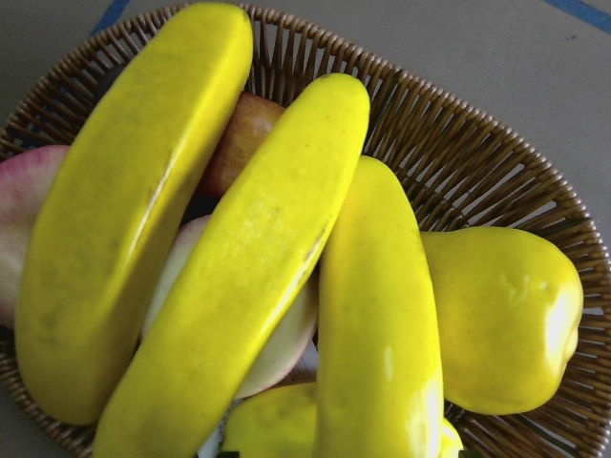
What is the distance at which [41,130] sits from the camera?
22.9 centimetres

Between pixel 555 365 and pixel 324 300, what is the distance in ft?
0.29

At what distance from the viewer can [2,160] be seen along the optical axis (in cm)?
22.2

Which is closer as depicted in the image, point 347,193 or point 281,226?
point 281,226

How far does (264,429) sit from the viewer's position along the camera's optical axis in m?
0.16

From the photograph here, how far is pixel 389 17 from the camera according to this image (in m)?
0.26

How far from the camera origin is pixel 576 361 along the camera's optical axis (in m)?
0.20

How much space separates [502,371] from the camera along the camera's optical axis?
0.523ft

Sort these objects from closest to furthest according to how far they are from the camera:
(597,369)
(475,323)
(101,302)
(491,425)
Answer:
1. (101,302)
2. (475,323)
3. (597,369)
4. (491,425)

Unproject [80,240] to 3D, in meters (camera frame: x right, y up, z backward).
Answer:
(-0.071, -0.004, -0.140)

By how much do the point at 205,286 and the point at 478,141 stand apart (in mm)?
144

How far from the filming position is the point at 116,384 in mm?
153

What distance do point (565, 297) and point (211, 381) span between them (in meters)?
0.13

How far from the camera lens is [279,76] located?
0.23 metres

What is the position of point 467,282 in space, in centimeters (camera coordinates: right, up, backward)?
(6.0, -2.1, -16.6)

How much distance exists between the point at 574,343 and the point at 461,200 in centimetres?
8.7

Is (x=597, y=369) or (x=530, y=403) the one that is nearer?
(x=530, y=403)

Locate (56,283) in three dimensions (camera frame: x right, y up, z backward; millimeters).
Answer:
(-79, -18, -139)

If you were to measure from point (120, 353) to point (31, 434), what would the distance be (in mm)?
147

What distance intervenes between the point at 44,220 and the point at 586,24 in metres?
0.29

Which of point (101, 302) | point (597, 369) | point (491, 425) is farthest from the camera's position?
point (491, 425)

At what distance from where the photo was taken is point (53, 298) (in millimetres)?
138

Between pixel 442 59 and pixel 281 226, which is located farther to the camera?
pixel 442 59
